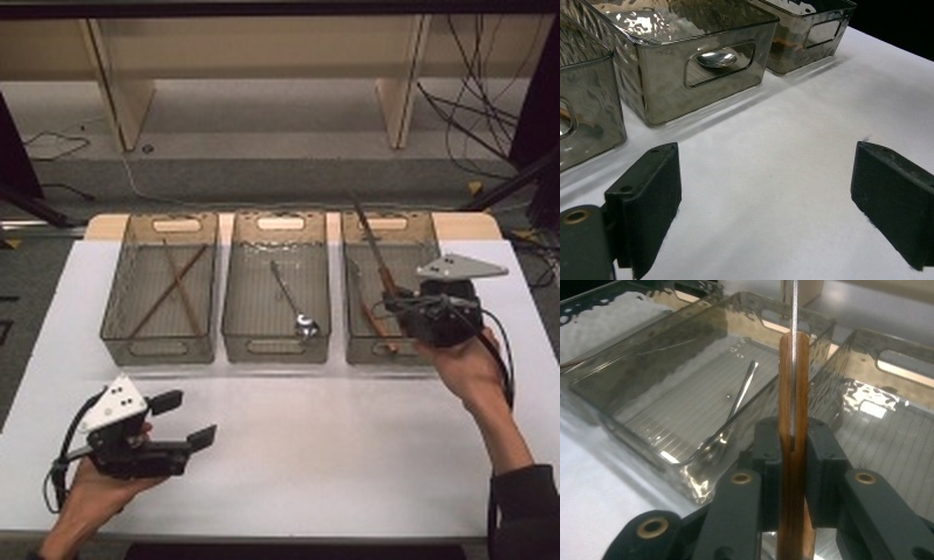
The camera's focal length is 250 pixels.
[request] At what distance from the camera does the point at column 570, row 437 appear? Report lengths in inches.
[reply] 12 inches
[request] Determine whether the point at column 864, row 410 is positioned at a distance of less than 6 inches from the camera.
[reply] no
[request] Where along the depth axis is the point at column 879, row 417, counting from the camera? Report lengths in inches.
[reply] 12 inches
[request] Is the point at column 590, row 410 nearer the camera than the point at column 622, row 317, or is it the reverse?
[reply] the point at column 590, row 410
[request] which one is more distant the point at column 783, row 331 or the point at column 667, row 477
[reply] the point at column 783, row 331
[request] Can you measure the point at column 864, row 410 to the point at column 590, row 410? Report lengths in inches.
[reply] 12 inches
